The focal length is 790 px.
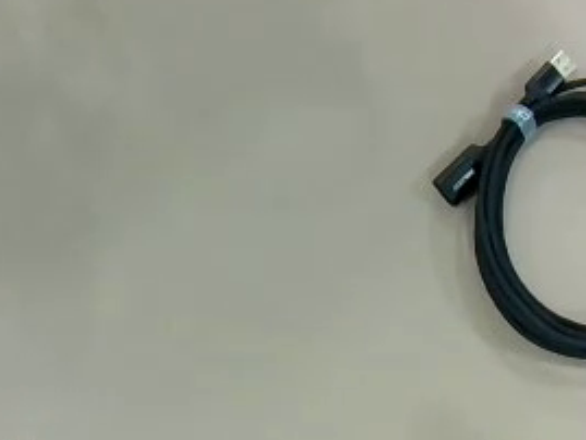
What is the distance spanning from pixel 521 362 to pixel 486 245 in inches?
2.51

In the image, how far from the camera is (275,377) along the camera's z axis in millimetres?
384

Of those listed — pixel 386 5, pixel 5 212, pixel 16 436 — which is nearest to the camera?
pixel 16 436

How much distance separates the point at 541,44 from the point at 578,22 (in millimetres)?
31

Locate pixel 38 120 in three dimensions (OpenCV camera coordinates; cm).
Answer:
(-13.8, -5.5, 41.1)

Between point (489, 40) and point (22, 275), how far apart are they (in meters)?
0.286

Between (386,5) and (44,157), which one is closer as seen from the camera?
(44,157)

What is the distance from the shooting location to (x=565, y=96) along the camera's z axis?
40.9 cm

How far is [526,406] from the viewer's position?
0.385 metres

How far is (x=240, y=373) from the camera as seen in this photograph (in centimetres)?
38.4

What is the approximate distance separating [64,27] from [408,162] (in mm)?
205

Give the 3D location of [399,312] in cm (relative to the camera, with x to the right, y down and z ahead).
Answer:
(5.4, 4.6, 39.4)

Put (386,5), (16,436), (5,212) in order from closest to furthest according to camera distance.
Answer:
1. (16,436)
2. (5,212)
3. (386,5)

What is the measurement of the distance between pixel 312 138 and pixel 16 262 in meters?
0.169

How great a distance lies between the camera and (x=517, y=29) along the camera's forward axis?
0.433 meters

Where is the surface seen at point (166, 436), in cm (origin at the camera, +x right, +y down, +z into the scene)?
(-6.2, 10.7, 37.5)

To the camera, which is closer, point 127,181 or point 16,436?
point 16,436

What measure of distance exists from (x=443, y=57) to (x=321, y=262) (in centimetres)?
13.4

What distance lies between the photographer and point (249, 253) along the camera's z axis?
39.8 centimetres

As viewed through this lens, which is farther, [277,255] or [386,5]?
[386,5]

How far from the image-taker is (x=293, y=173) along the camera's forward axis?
16.07 inches

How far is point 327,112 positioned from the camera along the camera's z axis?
41.7cm

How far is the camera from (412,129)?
0.416 metres
